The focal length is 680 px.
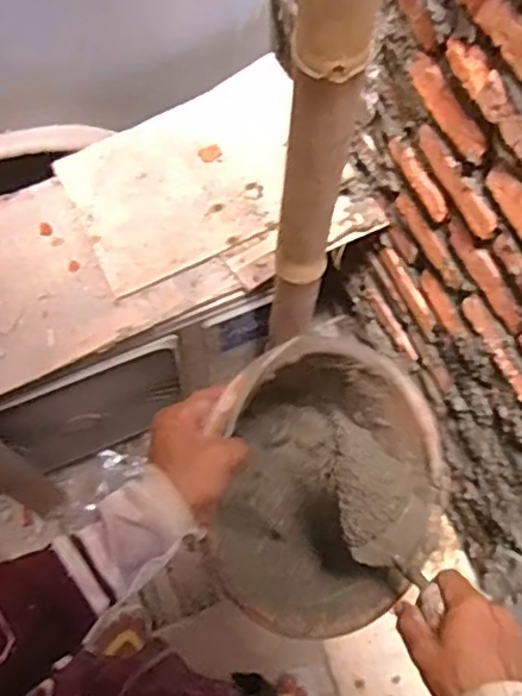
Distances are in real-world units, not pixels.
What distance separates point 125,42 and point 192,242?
40.8cm

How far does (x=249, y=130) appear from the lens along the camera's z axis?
1168 millimetres

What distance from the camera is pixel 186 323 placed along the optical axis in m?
1.128

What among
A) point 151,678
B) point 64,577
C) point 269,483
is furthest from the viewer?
point 269,483

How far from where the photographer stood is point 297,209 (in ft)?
2.623

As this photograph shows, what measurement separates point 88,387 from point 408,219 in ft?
1.993

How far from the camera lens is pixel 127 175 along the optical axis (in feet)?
3.806

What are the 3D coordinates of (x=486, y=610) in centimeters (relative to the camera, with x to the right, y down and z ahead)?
(17.1, 19.9, 51.1)

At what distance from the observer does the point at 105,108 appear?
1324 millimetres

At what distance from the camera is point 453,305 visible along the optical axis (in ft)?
3.579

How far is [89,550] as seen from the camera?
487 mm

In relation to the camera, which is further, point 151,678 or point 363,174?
point 363,174

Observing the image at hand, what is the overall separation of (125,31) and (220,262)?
464 millimetres

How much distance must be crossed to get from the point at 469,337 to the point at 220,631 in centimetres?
74.0

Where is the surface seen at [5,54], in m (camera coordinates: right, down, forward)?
(-0.478, -0.549, 1.272)

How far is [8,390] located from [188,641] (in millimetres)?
621

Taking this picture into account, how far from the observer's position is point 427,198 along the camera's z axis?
101.6cm

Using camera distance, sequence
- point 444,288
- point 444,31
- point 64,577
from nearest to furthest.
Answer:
point 64,577 → point 444,31 → point 444,288

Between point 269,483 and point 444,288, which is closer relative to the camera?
point 269,483

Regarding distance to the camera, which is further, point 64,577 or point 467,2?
point 467,2

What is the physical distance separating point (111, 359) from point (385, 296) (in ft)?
1.765

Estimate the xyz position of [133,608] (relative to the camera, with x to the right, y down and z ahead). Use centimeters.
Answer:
(-25.9, 52.9, 136.7)

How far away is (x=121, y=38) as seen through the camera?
122.5 cm
